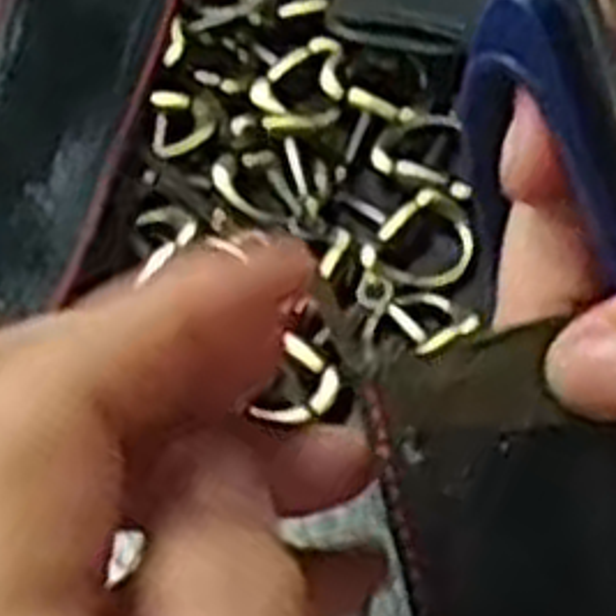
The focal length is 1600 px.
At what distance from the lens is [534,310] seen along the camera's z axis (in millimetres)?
236

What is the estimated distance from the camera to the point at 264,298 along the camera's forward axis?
20.0cm

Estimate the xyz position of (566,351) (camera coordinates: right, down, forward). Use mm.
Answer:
(36, 6, 223)

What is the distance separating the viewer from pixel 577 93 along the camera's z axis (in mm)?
223

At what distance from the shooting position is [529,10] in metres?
0.22

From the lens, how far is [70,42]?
0.35m

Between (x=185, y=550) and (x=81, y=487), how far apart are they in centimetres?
1.5

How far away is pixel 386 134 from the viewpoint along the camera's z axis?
355 millimetres

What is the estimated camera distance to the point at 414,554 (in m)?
0.22

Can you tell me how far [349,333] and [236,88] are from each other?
0.244 ft

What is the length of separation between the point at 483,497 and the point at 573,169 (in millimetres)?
48

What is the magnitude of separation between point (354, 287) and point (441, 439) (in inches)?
4.32

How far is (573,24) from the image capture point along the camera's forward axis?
0.716 feet

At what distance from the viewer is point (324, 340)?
32.3 cm

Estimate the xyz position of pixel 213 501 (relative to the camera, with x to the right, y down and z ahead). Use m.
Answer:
(-0.012, 0.024, 0.194)

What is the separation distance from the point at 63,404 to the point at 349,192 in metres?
0.18

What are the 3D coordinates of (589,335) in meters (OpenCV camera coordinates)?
(0.039, 0.004, 0.221)

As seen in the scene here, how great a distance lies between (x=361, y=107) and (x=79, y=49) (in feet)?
0.20
